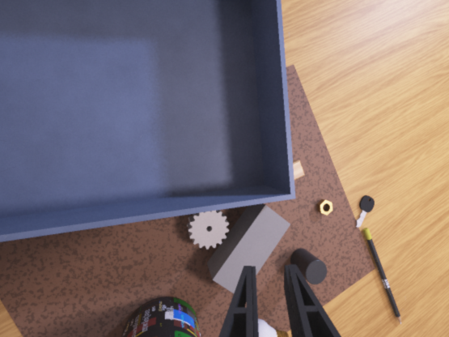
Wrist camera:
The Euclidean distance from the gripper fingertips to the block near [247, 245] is 12.0 centimetres.
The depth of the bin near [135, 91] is 26.1 centimetres.
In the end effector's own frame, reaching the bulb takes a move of 1.4 centimetres right, 16.9 centimetres down and 9.3 centimetres forward.
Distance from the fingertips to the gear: 13.4 centimetres.
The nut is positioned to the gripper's right.
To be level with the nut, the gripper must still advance 17.3 centimetres.
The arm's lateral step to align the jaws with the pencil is 16.4 centimetres right.
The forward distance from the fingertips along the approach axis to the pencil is 16.3 centimetres.
